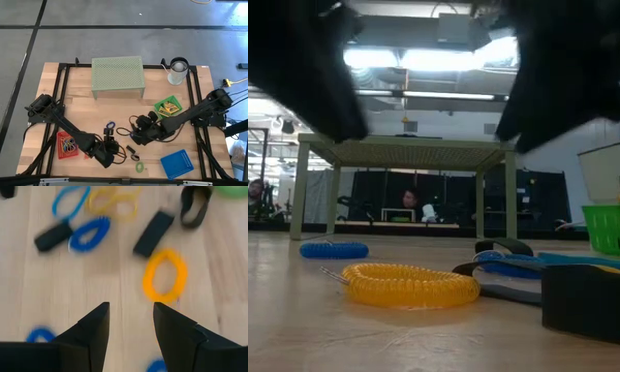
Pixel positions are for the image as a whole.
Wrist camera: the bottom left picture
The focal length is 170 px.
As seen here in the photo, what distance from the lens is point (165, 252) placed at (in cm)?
18.7

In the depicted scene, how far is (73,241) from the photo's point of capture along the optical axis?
0.22m

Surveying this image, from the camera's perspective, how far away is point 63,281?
0.21 metres

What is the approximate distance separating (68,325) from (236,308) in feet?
0.59

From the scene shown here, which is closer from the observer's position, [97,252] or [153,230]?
[153,230]

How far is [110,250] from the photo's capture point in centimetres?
20.7

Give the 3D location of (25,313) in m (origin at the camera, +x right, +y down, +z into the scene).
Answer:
(-0.132, 0.046, 0.216)

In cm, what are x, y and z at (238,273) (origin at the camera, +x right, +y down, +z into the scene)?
(11.3, -0.6, 17.0)

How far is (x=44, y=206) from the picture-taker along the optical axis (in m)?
0.25

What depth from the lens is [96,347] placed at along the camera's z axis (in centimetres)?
6.6

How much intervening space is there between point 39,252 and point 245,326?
25.7 cm

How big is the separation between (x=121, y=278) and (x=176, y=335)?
127 mm

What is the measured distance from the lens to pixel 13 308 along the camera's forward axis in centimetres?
22.2

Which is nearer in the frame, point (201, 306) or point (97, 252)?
point (201, 306)

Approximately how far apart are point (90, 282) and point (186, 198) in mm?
144

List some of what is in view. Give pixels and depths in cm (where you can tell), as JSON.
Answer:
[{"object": "blue coil", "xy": [89, 234], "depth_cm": 21.8}, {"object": "black block", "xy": [153, 232], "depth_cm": 18.5}, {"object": "orange ring", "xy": [164, 274]}]

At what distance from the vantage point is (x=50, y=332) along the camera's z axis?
19.9cm

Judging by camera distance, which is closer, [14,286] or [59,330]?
[59,330]
